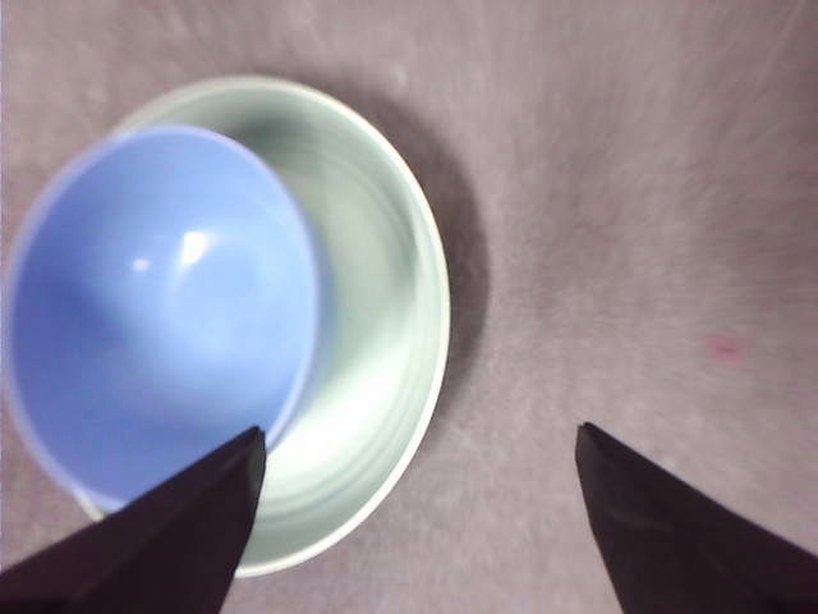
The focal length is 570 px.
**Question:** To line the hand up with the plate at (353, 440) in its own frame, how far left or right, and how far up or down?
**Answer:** Left by 1.1 in / down by 2.5 in.

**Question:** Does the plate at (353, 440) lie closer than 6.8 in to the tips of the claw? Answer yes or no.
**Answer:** Yes.

